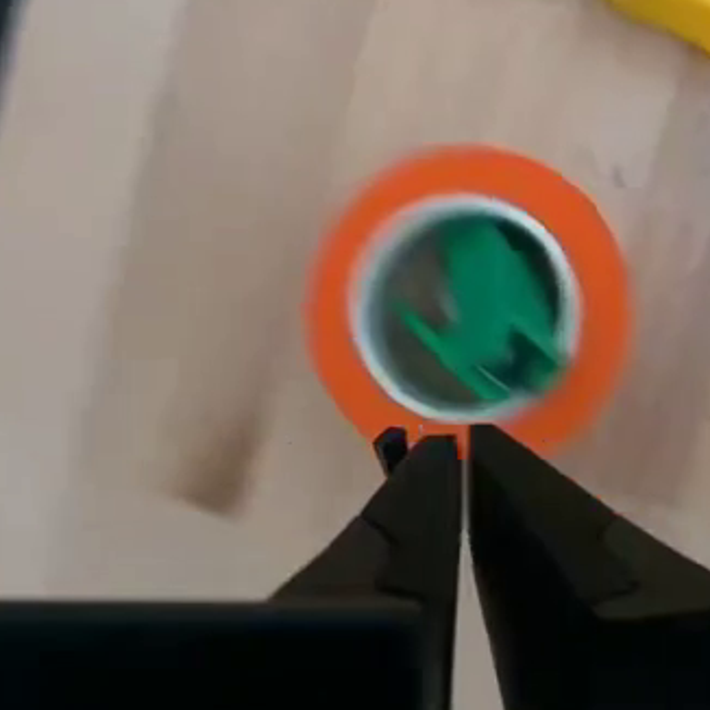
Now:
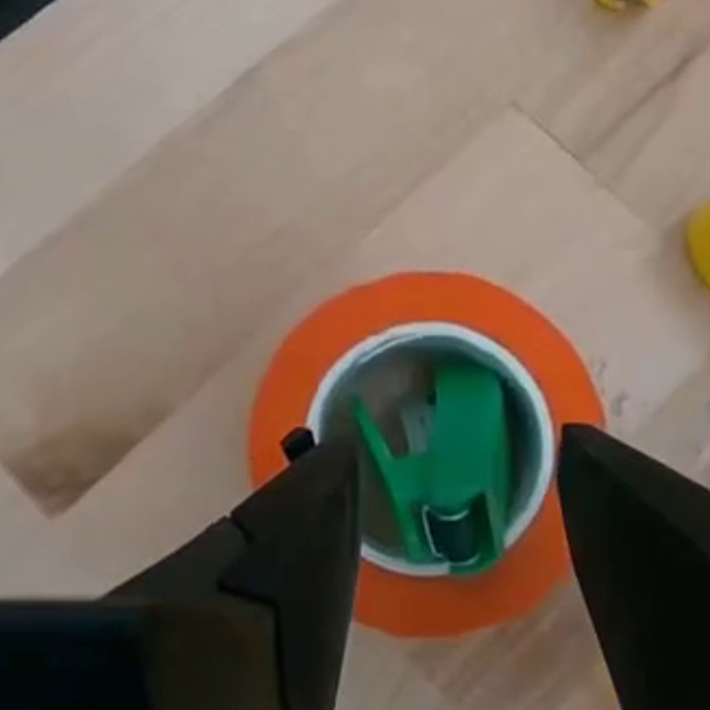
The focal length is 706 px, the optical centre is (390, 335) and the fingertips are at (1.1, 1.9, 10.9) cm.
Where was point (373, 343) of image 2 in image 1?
[369, 256]
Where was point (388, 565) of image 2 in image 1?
[476, 415]
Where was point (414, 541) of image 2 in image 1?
[484, 389]
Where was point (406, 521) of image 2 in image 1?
[470, 380]
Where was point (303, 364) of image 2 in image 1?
[332, 309]
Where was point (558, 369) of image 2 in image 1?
[540, 190]
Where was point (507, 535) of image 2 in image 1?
[564, 340]
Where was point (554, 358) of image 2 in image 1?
[532, 183]
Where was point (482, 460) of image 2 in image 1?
[501, 304]
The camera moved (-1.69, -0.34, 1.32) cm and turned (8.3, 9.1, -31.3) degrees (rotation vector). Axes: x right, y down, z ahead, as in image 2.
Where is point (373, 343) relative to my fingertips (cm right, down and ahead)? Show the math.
Same point in image 1: (369, 256)
Lens distortion: small
Corrected for the turn = (369, 256) rotated by (-8.3, -9.1, 31.3) degrees = (279, 324)
Disparity in x = 279 − 373 = -94 px
Pixels from centre = 279 − 390 = -111 px
Depth = (focal length × move right − pixels from centre × move ahead) / disparity = (706 × (-1.69) − (-111) × 1.32) / (-94) = (-1193.14 − (-146.52)) / (-94) = -1046.62 / (-94) = 11.1 cm
Right of the camera = (x − centre x) × depth / focal length = (373 − 390) × 11.1 / 706 = -0.3 cm
Down from the camera = (y − centre y) × depth / focal length = (343 − 335) × 11.1 / 706 = 0.1 cm
Offset = (right, down, depth) − fingertips = (-0.3, 0.1, 11.1) − (1.1, 1.9, 10.9) = (-1.4, -1.8, 0.2) cm
Is that point where the fingertips would close? maybe
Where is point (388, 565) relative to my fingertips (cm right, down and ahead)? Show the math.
Same point in image 1: (476, 415)
Lens distortion: small
Corrected for the turn = (476, 415) rotated by (-8.3, -9.1, 31.3) degrees = (286, 520)
Disparity in x = 286 − 388 = -102 px
Pixels from centre = 286 − 390 = -104 px
Depth = (focal length × move right − pixels from centre × move ahead) / disparity = (706 × (-1.69) − (-104) × 1.32) / (-102) = (-1193.14 − (-137.28)) / (-102) = -1055.86 / (-102) = 10.4 cm
Right of the camera = (x − centre x) × depth / focal length = (388 − 390) × 10.4 / 706 = 0.0 cm
Down from the camera = (y − centre y) × depth / focal length = (565 − 335) × 10.4 / 706 = 3.4 cm
Offset = (right, down, depth) − fingertips = (0.0, 3.4, 10.4) − (1.1, 1.9, 10.9) = (-1.1, 1.5, -0.5) cm
Is that point where the fingertips would close? maybe
